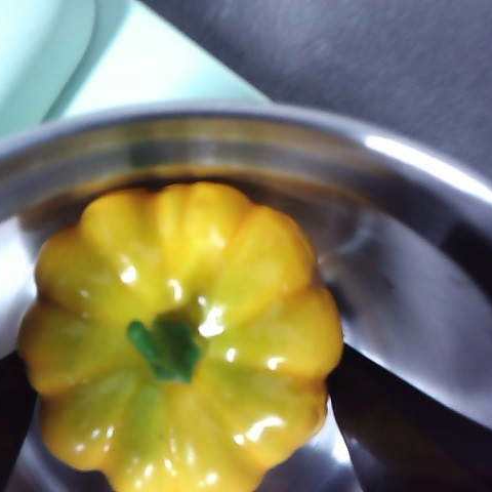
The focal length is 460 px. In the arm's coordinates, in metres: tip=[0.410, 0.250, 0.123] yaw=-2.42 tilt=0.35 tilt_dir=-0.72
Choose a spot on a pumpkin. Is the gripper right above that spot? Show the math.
Pumpkin: pixel (178, 339)
Where the gripper would land: (185, 355)
Gap right in the picture ≈ -0.001 m
Gap up in the picture ≈ 0.013 m
Picture right, in the arm's axes = (cos(yaw), sin(yaw)) = (cos(-2.42), sin(-2.42)) = (-0.751, -0.661)
Picture up, in the arm's axes = (-sin(yaw), cos(yaw)) = (0.661, -0.751)
Move = gap right × picture right + gap up × picture up = -0.001 × (-0.751, -0.661) + 0.013 × (0.661, -0.751) = (0.009, -0.009) m
Target = tip + move = (0.410, 0.250) + (0.009, -0.009) = (0.419, 0.241) m
Length of the move = √(0.009² + (-0.009)²) = 0.013 m
Lined up (within 0.02 m)? 0.013 < 0.02, so yes
